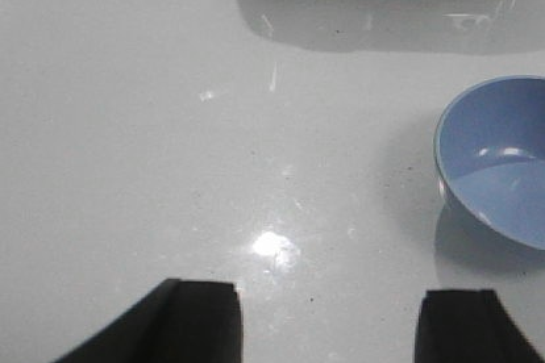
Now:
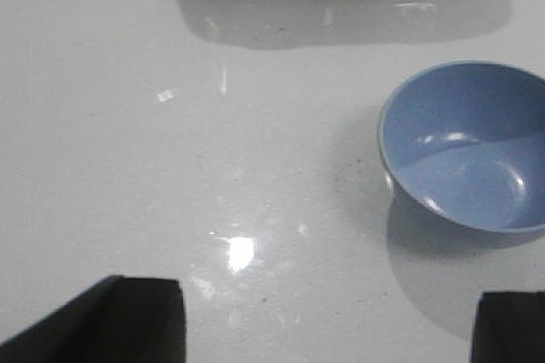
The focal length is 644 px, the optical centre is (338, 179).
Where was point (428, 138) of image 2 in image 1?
[482, 151]
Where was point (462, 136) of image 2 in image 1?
[517, 151]
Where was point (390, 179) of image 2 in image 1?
[444, 189]
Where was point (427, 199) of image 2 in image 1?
[480, 212]
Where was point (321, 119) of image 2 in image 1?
[374, 124]
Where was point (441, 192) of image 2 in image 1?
[494, 206]
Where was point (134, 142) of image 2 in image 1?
[189, 135]
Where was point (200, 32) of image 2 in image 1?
[257, 30]
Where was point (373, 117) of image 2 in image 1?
[425, 126]
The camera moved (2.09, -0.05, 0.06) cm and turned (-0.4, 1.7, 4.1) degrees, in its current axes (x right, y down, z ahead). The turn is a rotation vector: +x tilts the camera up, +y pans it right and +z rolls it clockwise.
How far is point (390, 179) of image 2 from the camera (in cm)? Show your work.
Match in image 1: (444, 189)
Lens distortion: small
With the camera's turn undone = (444, 189) rotated by (0.4, -1.7, -4.1) degrees = (425, 178)
Shift in x = 425 - 390 = 35 px
Pixels from centre = 425 - 338 = 87 px
Depth = (focal length × move right - pixels from centre × move ahead) / shift = (644 × 2.09 - 87 × 0.06) / 35 = (1345.96 - 5.22) / 35 = 1340.74 / 35 = 38.3 cm
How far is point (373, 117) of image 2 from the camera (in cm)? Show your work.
Match in image 1: (425, 126)
Lens distortion: small
With the camera's turn undone = (425, 126) rotated by (0.4, -1.7, -4.1) degrees = (402, 116)
Shift in x = 402 - 373 = 29 px
Pixels from centre = 402 - 338 = 64 px
Depth = (focal length × move right - pixels from centre × move ahead) / shift = (644 × 2.09 - 64 × 0.06) / 29 = (1345.96 - 3.84) / 29 = 1342.12 / 29 = 46.3 cm
